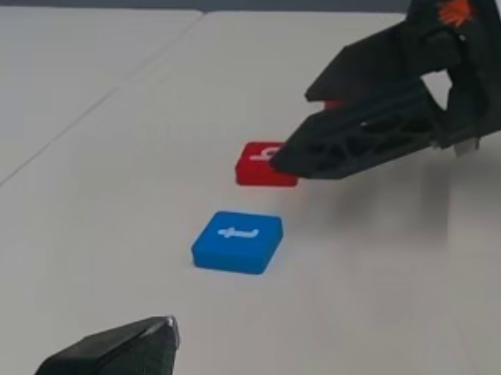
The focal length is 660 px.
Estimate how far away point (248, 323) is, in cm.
24.8
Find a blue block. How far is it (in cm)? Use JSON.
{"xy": [237, 241], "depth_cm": 27.6}
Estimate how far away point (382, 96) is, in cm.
25.3
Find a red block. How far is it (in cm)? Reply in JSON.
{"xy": [255, 169], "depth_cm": 32.7}
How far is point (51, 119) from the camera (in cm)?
41.0
